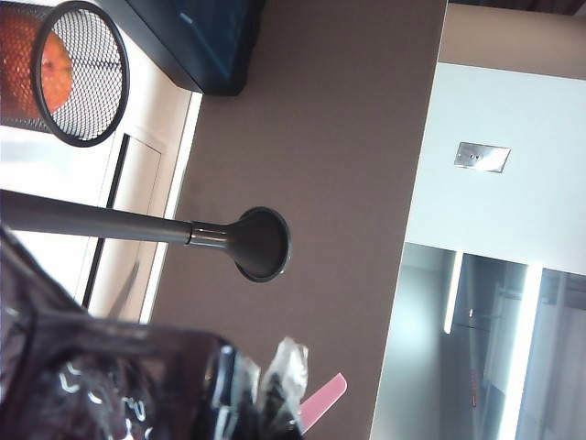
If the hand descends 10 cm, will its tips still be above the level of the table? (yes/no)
yes
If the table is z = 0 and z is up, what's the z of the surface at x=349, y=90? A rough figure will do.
Its height is 23 cm.
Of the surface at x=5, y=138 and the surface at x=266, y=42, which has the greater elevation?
The surface at x=266, y=42 is higher.
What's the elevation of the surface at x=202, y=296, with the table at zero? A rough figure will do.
It's 8 cm up.
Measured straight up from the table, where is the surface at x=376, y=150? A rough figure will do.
It's 28 cm up.
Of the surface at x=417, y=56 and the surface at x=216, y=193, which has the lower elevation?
It's the surface at x=216, y=193.
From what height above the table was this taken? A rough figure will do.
The camera is at 29 cm.
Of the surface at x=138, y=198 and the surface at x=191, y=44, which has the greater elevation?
The surface at x=191, y=44 is higher.
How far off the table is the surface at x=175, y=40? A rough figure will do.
It's 7 cm up.
